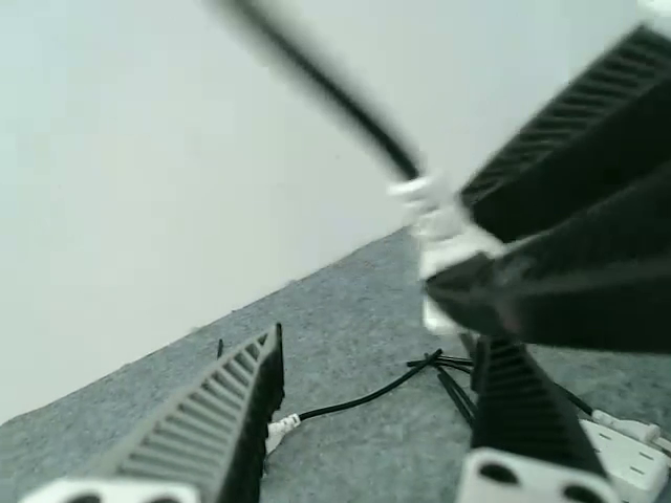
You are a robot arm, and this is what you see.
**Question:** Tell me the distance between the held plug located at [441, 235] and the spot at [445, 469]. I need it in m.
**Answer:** About 0.250 m.

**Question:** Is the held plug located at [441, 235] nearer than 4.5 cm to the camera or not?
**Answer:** Nope.

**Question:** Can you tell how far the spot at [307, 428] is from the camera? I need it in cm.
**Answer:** About 36.3 cm.

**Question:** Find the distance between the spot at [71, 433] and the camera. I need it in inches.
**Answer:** About 16.6 in.

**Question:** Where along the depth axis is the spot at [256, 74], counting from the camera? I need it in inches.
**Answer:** About 18.7 in.

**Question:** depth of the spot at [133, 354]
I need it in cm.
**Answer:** About 48.7 cm.

